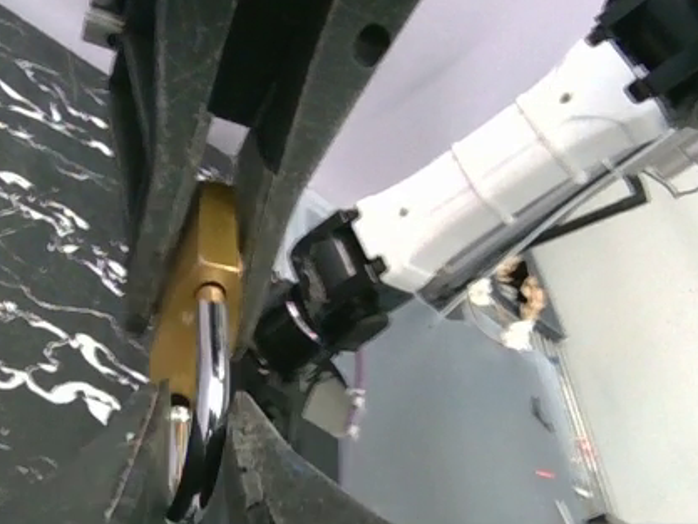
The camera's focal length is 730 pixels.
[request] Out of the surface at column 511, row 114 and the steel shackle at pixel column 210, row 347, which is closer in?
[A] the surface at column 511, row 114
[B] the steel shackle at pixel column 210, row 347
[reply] [B]
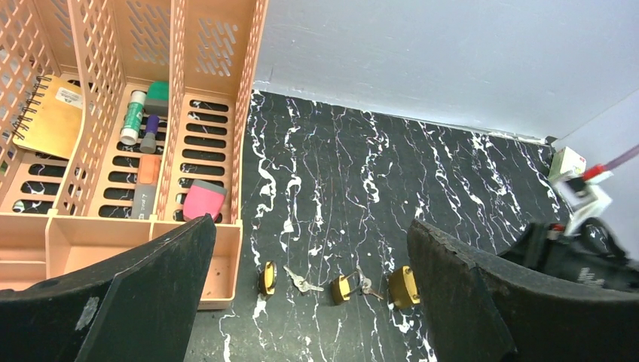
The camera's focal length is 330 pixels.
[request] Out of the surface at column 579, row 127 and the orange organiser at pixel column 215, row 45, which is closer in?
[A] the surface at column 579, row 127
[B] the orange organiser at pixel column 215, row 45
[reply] [B]
